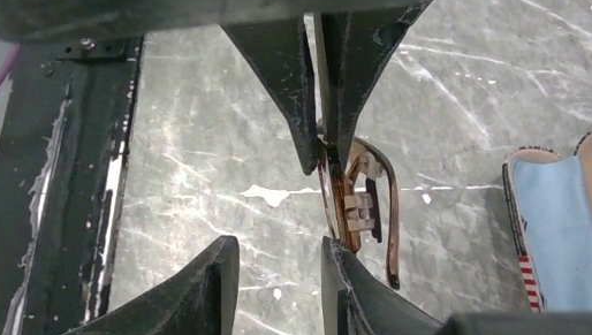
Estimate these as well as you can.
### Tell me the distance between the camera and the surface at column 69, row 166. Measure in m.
0.442 m

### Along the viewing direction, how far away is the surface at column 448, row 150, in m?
0.423 m

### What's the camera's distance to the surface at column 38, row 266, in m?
0.405 m

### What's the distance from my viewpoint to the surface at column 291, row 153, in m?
0.433 m

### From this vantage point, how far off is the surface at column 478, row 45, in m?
0.465 m

